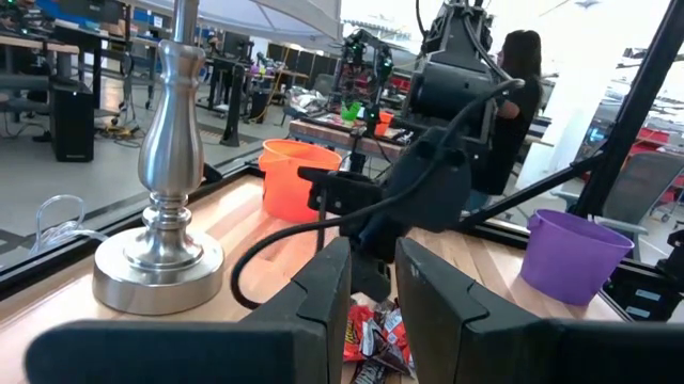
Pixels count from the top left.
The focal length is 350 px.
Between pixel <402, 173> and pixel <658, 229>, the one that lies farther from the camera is pixel <658, 229>.
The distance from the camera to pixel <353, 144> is 196 centimeters.
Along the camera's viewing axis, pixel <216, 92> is 555 centimeters out.
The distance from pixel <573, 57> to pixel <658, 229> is 254 centimeters.
